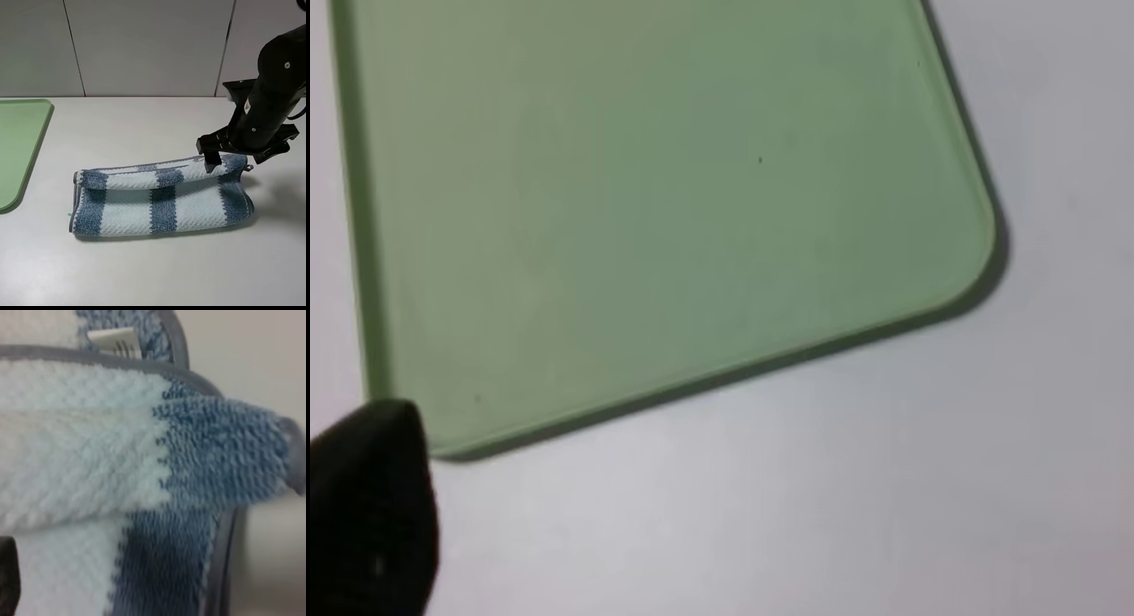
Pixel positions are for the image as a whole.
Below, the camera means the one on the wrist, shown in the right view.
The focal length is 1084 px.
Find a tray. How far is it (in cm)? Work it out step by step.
Pixel: (646, 86)
Endpoints: (339, 119), (940, 56)
Size in pixels = √((940 − 339)² + (119 − 56)²) = 604 px
Real size ≈ 27.8 cm
Distance = focal length × real size ÷ size in pixels = 1084 × 27.8 ÷ 604 = 49.9 cm
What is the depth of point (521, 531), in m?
0.429
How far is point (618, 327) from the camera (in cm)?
45.0
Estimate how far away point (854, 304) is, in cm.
43.3
